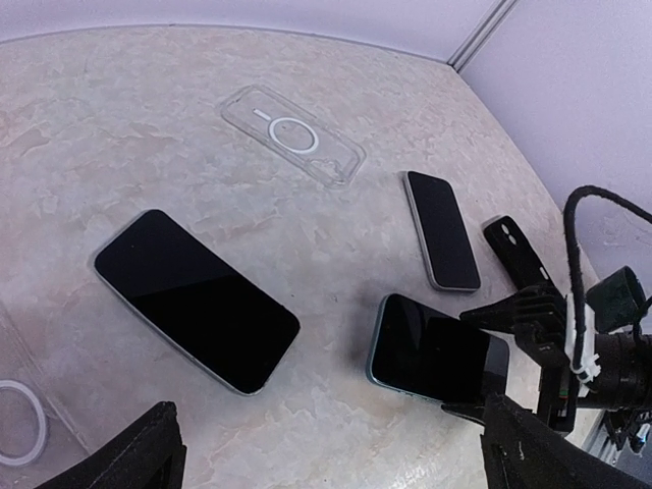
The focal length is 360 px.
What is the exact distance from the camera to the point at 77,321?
194 mm

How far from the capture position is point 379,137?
43.1cm

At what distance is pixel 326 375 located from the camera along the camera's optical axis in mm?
252

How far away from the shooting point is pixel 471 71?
0.76m

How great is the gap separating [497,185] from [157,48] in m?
0.51

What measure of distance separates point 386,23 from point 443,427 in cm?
65.4

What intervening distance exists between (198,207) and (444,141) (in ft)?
1.25

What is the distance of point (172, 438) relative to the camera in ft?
0.29

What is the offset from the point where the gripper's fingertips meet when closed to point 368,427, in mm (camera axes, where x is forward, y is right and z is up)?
(149, 29, -85)

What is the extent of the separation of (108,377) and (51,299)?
0.07 m

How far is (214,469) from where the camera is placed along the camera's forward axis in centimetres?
18.7

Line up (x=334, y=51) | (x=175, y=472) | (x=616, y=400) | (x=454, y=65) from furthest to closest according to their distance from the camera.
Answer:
(x=454, y=65) → (x=334, y=51) → (x=616, y=400) → (x=175, y=472)

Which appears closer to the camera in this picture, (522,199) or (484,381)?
(484,381)

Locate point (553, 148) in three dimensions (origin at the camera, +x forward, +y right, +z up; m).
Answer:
(0.640, 0.479, 0.205)

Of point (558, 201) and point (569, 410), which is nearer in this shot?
point (569, 410)

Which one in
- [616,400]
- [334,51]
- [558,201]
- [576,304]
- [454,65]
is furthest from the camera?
[454,65]

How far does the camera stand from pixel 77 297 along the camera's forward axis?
0.20m

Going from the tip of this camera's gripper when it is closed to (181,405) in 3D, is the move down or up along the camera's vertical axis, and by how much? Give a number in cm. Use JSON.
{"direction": "down", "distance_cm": 5.1}

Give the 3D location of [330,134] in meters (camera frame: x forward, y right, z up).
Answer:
(0.391, 0.004, 0.123)

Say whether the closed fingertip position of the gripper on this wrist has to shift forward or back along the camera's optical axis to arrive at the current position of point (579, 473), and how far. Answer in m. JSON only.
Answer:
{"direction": "back", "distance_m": 0.045}

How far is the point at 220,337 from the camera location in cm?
22.5

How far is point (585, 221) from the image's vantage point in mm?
606

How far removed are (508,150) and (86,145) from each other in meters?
0.66

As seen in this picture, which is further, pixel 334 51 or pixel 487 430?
pixel 334 51

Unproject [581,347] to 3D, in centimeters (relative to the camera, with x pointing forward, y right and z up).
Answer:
(14.6, 12.9, -5.2)

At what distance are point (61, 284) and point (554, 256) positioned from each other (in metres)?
0.61

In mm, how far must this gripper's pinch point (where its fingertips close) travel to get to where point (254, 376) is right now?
140
